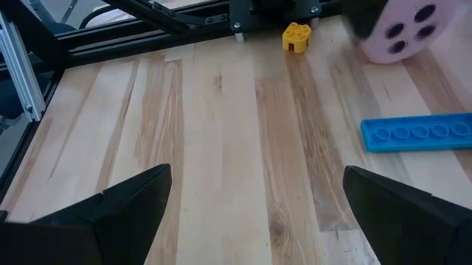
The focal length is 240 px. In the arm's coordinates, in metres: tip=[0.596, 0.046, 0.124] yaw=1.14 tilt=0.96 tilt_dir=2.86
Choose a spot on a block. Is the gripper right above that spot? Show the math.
Block: at (433, 132)
Spot straight below the gripper: (278, 232)
Offset right in the picture ≈ 0.150 m
Offset up in the picture ≈ 0.079 m
Picture right, in the arm's axes = (cos(yaw), sin(yaw)) = (cos(1.14), sin(1.14)) = (0.418, 0.909)
Picture up, in the arm's axes = (-sin(yaw), cos(yaw)) = (-0.909, 0.418)
Move = offset right × picture right + offset up × picture up = 0.150 × (0.418, 0.909) + 0.079 × (-0.909, 0.418) = (-0.009, 0.169) m
Target = tip + move = (0.596, 0.046) + (-0.009, 0.169) = (0.587, 0.215) m
Distance to move = √((-0.009)² + 0.169²) = 0.169 m
Lined up (within 0.02 m)? 0.169 ≥ 0.02, so no
